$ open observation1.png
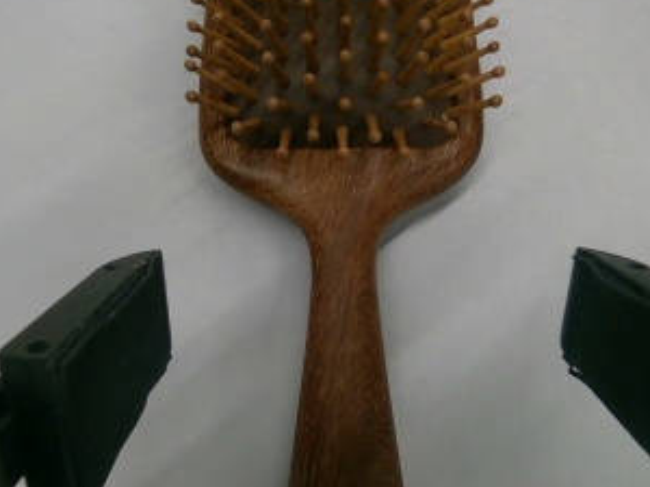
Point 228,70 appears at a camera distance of 4.7 inches.
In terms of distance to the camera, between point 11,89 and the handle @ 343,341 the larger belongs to point 11,89.
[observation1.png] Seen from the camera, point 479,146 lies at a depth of 5.4 inches.
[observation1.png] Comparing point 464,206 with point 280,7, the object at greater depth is point 464,206.
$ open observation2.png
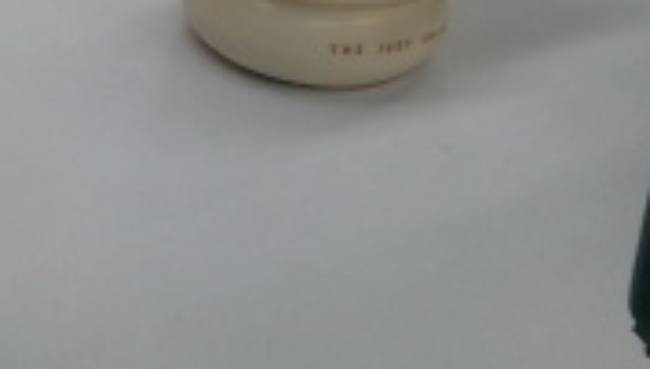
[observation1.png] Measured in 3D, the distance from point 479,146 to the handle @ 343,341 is 2.7 inches.
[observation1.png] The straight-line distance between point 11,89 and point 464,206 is 6.0 inches.
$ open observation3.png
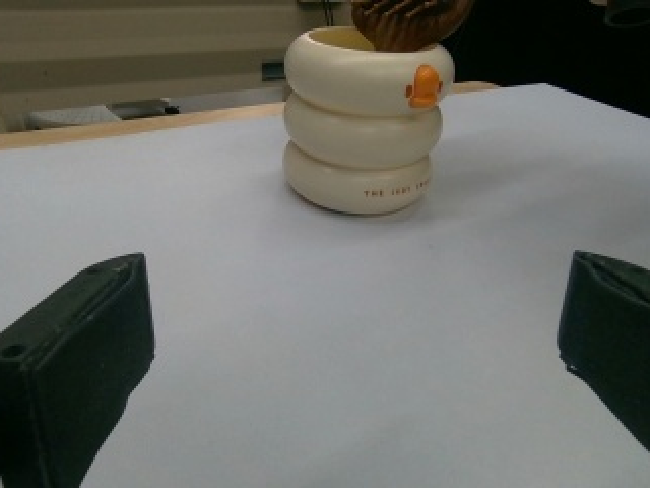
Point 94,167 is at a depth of 12.7 inches.
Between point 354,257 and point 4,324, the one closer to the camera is point 4,324.
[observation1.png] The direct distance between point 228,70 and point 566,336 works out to 3.9 inches.
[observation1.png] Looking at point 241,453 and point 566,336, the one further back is point 241,453.
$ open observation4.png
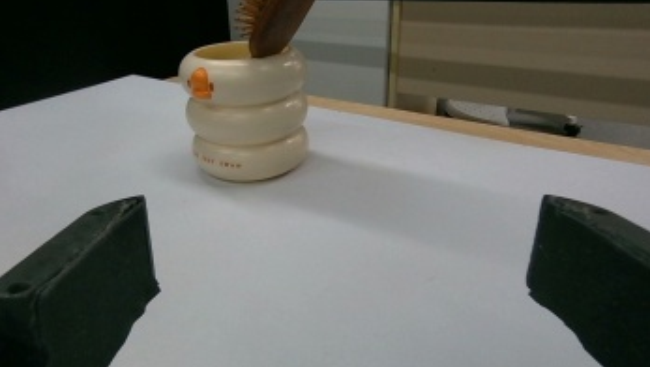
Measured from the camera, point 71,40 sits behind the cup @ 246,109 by 39.9 inches.
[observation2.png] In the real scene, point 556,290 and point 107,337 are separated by 4.8 inches, point to point.
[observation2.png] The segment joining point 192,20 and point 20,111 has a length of 3.0 inches.
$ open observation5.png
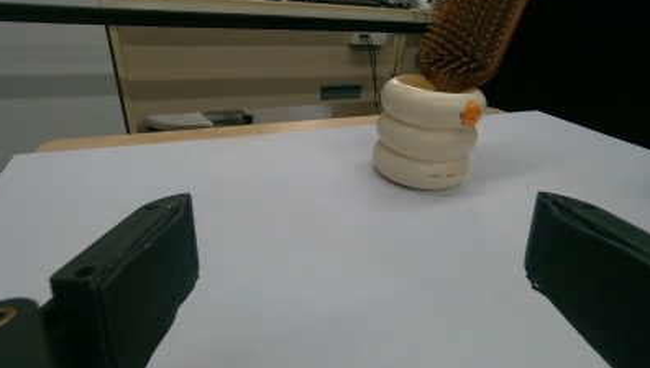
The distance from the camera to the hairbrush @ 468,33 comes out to 13.5 inches.
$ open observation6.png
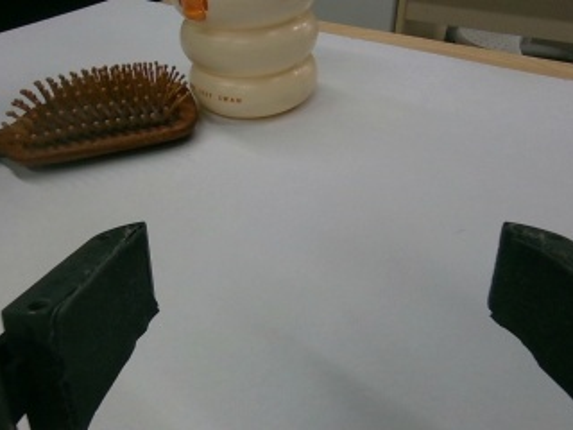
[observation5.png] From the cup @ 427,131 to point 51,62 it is 51.3 inches.
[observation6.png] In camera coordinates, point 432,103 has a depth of 11.9 inches.
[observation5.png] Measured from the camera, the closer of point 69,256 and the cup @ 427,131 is point 69,256.
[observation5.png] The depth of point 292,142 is 18.1 inches.
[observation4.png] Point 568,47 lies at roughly 48.2 inches from the camera.
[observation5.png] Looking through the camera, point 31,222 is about 10.8 inches away.
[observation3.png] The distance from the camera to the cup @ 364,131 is 10.0 inches.
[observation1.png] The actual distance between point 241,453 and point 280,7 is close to 4.7 inches.
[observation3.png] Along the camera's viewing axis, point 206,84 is 56.0 inches out.
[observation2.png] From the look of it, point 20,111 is 10.0 inches from the camera.
